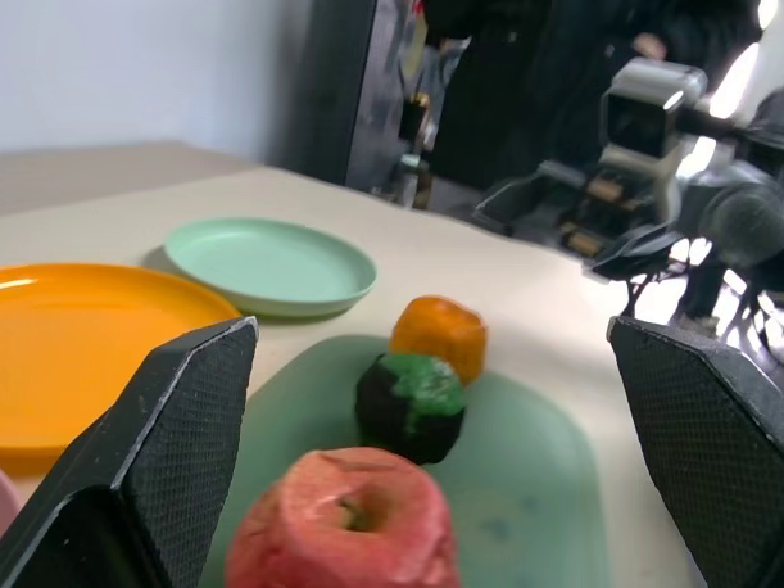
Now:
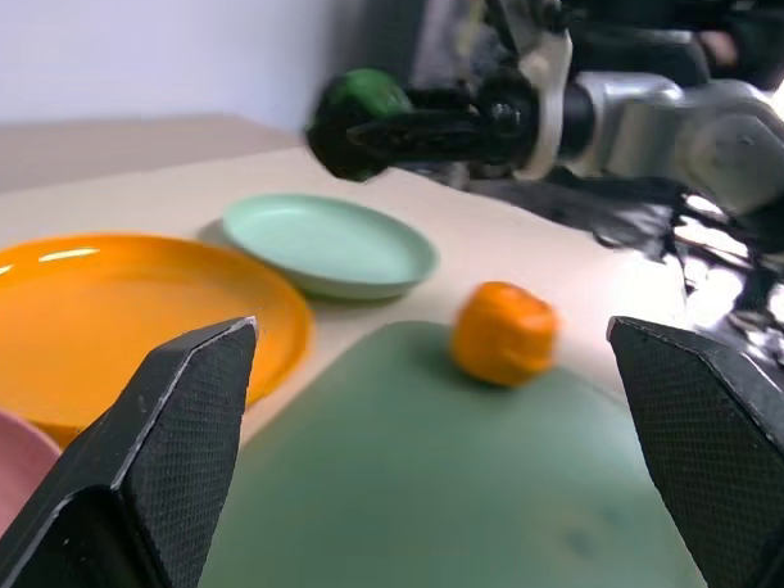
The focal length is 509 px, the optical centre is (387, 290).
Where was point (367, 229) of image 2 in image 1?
[311, 249]
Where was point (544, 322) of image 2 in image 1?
[474, 332]
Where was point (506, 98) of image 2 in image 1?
moved
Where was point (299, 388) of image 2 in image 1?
hidden
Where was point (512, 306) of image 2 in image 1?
[443, 318]
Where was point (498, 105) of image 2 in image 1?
moved
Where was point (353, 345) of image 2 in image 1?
[294, 361]
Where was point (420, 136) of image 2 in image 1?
moved
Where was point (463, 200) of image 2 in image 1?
[409, 219]
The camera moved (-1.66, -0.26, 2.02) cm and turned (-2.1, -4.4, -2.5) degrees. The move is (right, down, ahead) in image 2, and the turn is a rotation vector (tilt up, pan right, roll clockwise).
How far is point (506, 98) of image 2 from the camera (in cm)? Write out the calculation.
In image 1: it moved, so can't triangulate
Estimated depth ≈ 28.0 cm
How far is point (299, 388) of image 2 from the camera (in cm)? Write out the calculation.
In image 1: hidden, so can't triangulate
Estimated depth ≈ 28.2 cm
